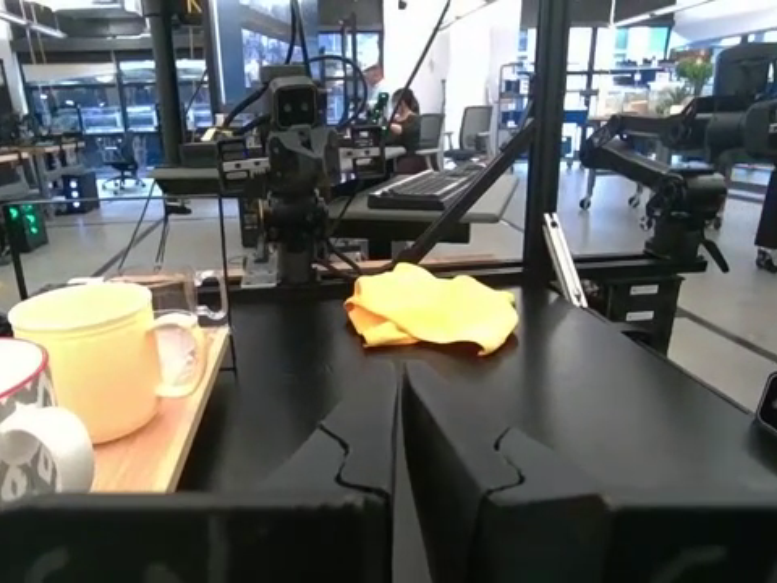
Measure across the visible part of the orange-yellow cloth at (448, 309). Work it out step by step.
Physical span ~ 19.8 cm
Endpoints: (345, 302), (516, 315)
Span in pixels = sqrt((516 - 345)**2 + (315 - 302)**2) = 171 px
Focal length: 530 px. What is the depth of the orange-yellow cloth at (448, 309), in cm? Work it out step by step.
Depth = focal length * physical span / span in pixels = 530 * 19.8 / 171 = 61.4 cm
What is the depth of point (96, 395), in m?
0.31
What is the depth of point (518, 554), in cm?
5.1
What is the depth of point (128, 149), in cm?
446.4
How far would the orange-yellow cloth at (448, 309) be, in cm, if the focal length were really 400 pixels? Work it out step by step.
Depth = focal length * physical span / span in pixels = 400 * 19.8 / 171 = 46.3 cm
